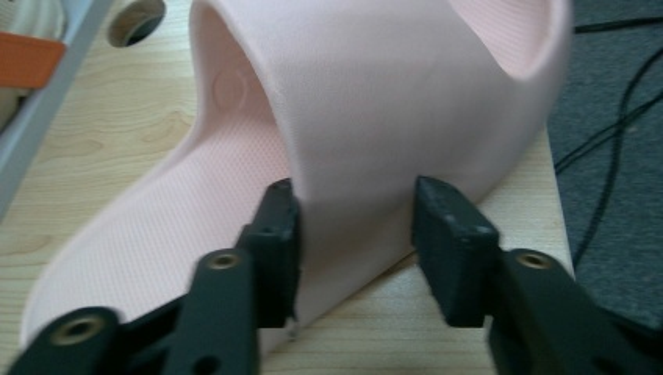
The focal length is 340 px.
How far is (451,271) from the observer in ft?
0.245

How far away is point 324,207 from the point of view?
0.088 m

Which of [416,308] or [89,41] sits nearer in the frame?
[416,308]

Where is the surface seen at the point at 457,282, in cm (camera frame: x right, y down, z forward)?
(2.7, 2.0, 7.2)

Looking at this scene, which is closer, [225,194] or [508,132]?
[508,132]

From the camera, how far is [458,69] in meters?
0.095

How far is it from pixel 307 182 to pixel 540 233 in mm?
99

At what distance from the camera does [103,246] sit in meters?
0.157

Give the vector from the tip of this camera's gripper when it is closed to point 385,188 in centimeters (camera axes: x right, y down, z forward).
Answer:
(0.6, -0.8, -1.9)

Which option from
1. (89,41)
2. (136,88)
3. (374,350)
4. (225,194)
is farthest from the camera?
(89,41)

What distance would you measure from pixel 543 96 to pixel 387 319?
3.93 inches

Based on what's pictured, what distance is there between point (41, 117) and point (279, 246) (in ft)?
0.775

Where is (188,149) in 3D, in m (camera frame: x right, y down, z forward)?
(-0.072, -0.020, 0.171)

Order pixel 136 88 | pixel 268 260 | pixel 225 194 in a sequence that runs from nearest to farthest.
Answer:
pixel 268 260
pixel 225 194
pixel 136 88

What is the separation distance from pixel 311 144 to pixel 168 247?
3.98 inches

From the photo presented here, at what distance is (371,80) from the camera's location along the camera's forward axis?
8.5cm

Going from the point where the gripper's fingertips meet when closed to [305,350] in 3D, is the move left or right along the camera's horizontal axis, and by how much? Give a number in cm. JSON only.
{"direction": "left", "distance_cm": 1.8}

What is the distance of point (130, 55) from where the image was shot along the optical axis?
23.2 cm

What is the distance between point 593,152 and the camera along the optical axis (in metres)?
0.781

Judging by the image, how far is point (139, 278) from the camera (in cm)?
13.9

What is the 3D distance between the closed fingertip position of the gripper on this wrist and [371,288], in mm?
39

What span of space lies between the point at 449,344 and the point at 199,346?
0.099m

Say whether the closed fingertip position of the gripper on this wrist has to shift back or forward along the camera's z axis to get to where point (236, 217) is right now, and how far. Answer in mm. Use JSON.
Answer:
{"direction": "forward", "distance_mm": 34}

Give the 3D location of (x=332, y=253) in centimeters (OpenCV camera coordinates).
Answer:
(0.1, 1.9, 9.9)

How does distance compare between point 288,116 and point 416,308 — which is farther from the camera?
point 416,308

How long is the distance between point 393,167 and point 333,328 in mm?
73

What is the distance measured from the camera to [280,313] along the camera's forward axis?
0.249 feet
